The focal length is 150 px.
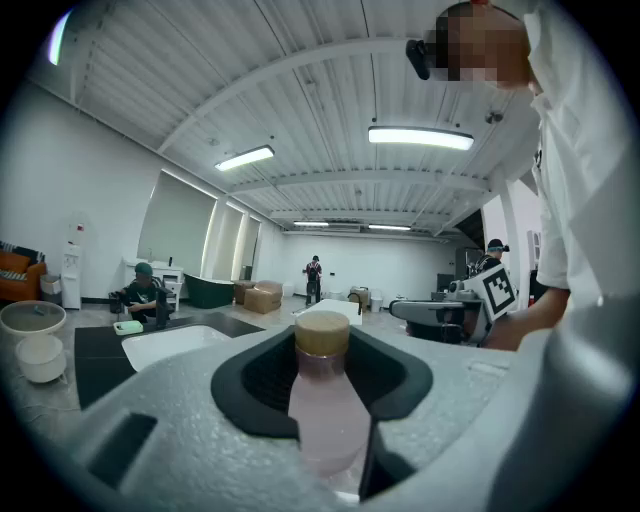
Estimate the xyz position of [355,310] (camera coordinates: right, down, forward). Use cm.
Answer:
(55.5, 92.7, 225.9)

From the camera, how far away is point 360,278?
524.1 cm

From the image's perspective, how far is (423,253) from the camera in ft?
15.454

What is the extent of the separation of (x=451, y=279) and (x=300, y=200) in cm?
553.2

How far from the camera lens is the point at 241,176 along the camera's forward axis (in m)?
2.935

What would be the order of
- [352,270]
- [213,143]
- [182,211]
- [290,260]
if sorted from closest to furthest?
[213,143] < [182,211] < [352,270] < [290,260]

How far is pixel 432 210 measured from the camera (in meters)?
3.309

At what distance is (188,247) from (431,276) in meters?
7.157

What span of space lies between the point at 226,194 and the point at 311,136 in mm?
2794

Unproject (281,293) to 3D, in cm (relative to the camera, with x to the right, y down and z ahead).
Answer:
(-101.7, 109.6, 381.8)

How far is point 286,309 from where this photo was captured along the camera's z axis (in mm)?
3835

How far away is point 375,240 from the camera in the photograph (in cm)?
520.6

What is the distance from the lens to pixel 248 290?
10.874 ft

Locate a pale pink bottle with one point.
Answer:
(325, 414)

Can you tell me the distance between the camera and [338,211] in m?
4.302

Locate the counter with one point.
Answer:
[94, 350]

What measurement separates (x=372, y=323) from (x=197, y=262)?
4.574 meters

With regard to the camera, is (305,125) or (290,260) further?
(290,260)

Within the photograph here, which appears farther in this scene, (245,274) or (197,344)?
(245,274)
